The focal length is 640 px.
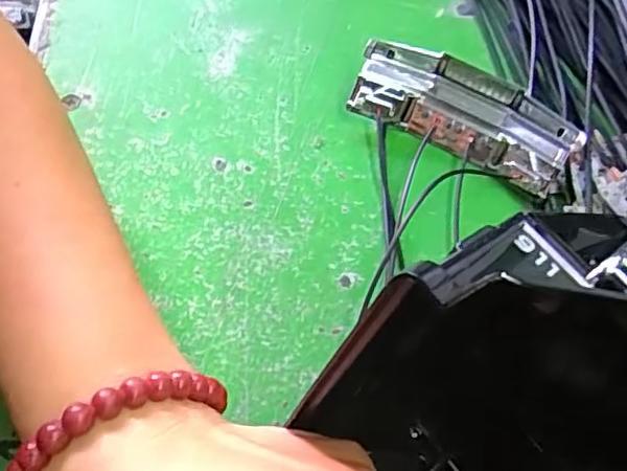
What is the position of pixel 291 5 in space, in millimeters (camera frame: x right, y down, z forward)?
(-12, -118, 326)

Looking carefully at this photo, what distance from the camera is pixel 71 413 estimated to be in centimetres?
16.3

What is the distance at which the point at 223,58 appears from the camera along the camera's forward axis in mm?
309

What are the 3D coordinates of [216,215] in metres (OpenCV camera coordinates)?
(-0.041, -0.009, 0.270)

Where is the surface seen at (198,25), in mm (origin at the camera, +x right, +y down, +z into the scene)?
(-58, -105, 317)

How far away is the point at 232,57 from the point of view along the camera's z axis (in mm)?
310

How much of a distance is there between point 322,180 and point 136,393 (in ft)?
0.451

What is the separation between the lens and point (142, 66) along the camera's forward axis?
1.002ft

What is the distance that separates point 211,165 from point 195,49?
69 millimetres

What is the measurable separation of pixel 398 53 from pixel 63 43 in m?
0.163

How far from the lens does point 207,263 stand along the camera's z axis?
26.0cm

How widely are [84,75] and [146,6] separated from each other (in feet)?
0.174

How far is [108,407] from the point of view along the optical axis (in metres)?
0.166

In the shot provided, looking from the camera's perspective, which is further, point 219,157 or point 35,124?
point 219,157

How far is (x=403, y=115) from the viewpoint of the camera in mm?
289

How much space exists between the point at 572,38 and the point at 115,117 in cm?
23.2

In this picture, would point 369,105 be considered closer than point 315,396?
No

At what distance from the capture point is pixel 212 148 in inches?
11.22

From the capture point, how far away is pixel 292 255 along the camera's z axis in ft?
0.860

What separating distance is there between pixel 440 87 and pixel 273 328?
5.21 inches

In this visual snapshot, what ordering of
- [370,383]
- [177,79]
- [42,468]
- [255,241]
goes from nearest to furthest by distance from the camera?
1. [42,468]
2. [370,383]
3. [255,241]
4. [177,79]

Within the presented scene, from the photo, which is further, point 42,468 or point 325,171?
point 325,171

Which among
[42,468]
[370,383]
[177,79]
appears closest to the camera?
[42,468]
